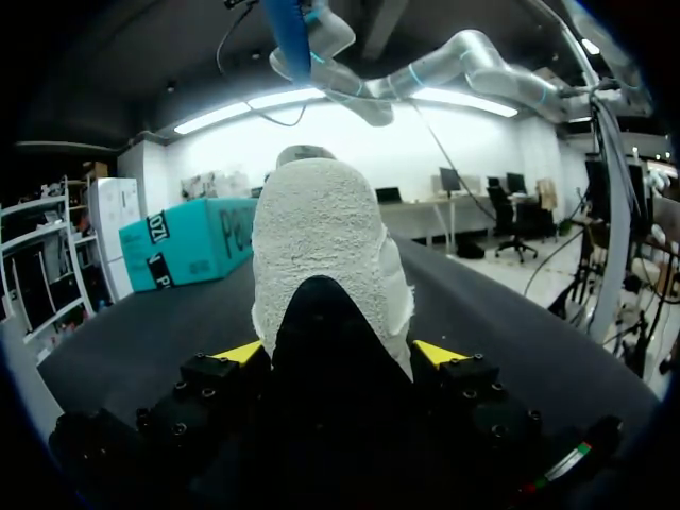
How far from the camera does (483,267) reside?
7.287 ft

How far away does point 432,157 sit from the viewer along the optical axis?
3.05 m

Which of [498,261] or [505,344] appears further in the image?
[498,261]

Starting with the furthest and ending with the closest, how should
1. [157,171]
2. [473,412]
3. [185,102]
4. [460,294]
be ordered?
[157,171] → [185,102] → [460,294] → [473,412]

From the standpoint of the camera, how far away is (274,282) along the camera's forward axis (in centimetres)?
7.1

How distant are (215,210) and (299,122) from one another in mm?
3117

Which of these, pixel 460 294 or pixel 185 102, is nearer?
pixel 460 294

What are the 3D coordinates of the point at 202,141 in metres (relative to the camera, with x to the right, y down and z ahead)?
(-2.225, -1.914, 2.737)

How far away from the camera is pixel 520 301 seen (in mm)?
168

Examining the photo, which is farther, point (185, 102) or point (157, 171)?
point (157, 171)

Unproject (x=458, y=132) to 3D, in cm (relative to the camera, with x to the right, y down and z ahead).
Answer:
(199.7, -217.9, 297.1)

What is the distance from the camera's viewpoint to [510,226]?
2298 mm

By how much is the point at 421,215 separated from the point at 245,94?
319.6 centimetres

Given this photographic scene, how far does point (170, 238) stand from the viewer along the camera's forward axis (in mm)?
350

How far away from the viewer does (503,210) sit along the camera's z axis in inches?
91.54

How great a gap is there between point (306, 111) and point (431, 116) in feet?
6.58

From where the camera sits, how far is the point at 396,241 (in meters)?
0.50

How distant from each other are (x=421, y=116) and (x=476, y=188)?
1537 millimetres

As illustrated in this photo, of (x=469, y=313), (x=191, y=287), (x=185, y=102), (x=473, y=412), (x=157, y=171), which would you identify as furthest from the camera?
(x=157, y=171)

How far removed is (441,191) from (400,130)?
114.2cm

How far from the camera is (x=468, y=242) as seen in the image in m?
2.73

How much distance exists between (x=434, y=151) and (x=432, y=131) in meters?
0.35

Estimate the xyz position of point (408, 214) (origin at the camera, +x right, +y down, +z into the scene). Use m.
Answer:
(1.058, -0.728, 3.345)
